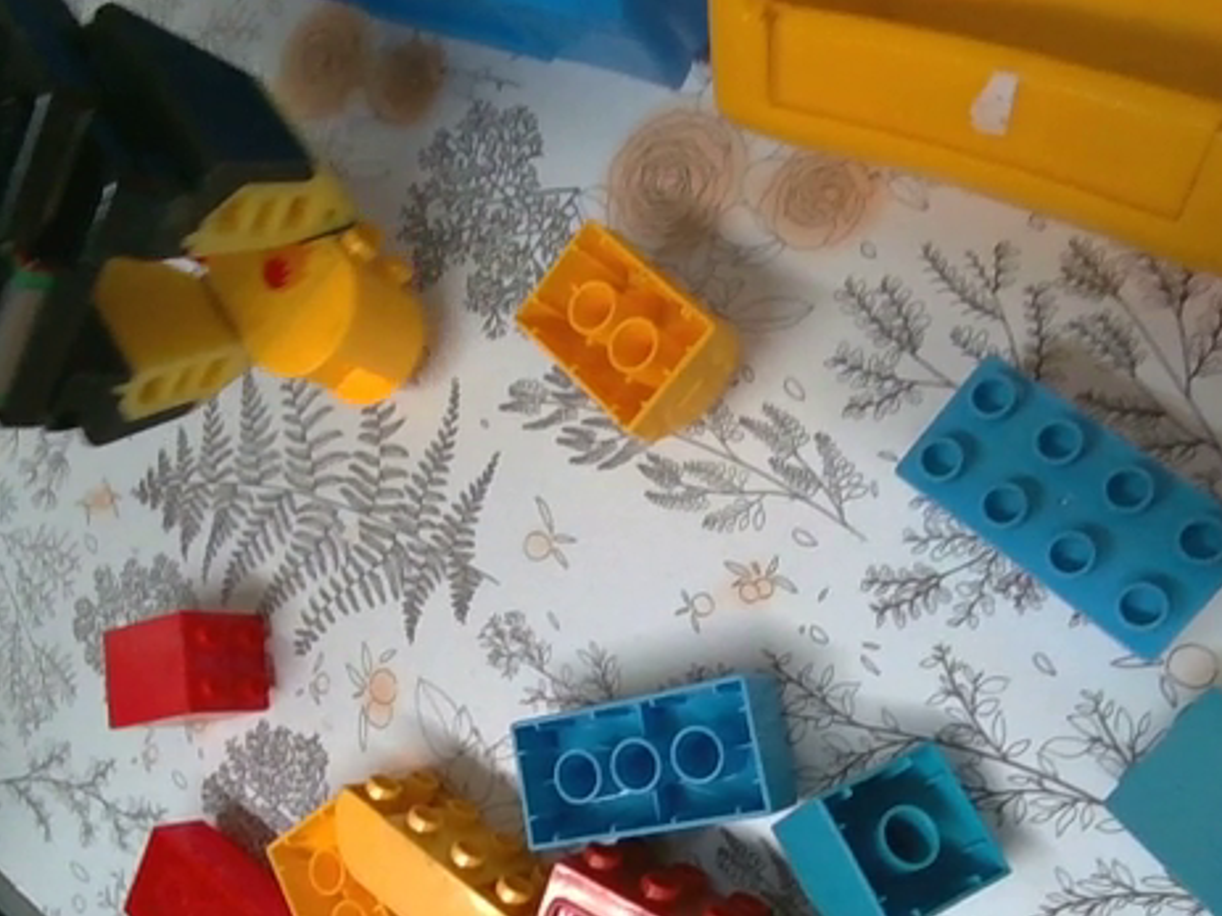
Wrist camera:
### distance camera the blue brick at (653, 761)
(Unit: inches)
9.9in

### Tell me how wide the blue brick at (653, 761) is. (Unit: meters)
0.032m

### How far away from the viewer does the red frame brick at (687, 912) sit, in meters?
0.230m

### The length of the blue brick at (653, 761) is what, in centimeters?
6.7cm

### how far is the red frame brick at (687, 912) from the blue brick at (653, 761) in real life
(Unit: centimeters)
3.7cm

